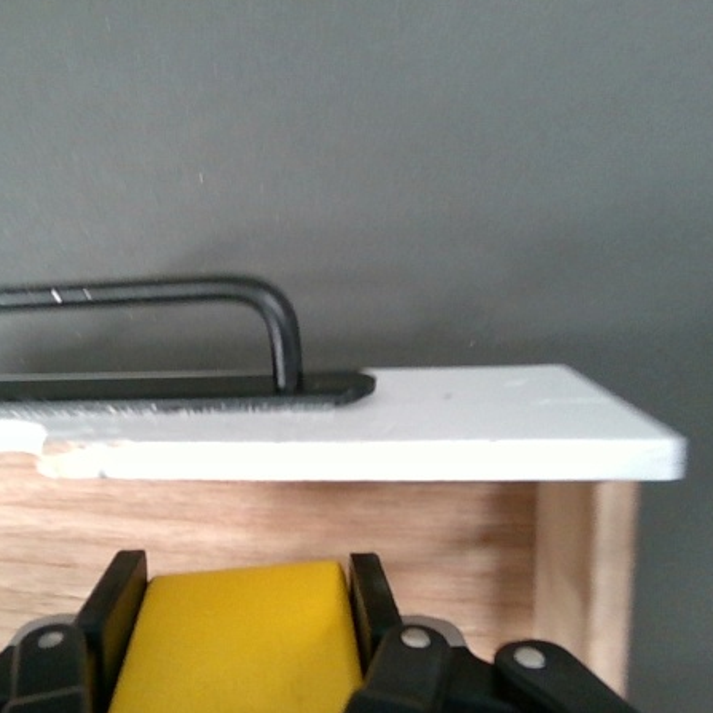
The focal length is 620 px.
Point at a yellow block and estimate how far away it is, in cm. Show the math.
Position in the image: (232, 651)
Opposite edges: (126, 657), (358, 657)
Size in the image = 358 - 126 = 232 px
True size ≈ 4.6 cm
Distance = focal length * true size / size in the image = 620 * 4.6 / 232 = 12.3 cm
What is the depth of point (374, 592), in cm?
13.5
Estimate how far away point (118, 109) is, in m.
0.292
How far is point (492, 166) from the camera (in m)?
0.280
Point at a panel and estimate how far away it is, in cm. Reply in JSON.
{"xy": [399, 436], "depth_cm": 13.6}
